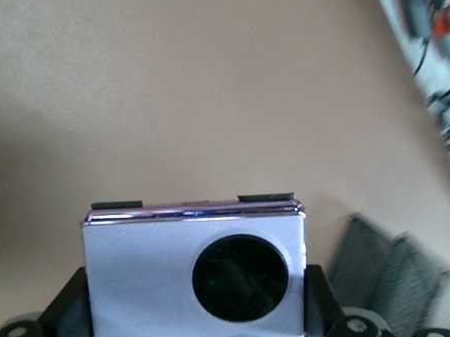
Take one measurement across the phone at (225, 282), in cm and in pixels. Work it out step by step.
True span ≈ 7.4 cm
Opposite edges: (88, 286), (304, 280)
Span in pixels = √((304 − 88)² + (286 − 280)²) = 216 px
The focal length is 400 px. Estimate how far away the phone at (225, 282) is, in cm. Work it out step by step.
Depth = focal length × true span ÷ span in pixels = 400 × 7.4 ÷ 216 = 13.7 cm
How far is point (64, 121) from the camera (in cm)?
24.7
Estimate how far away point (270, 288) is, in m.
0.136
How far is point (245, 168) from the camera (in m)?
0.363
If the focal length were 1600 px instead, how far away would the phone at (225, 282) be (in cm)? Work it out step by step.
Depth = focal length × true span ÷ span in pixels = 1600 × 7.4 ÷ 216 = 54.8 cm
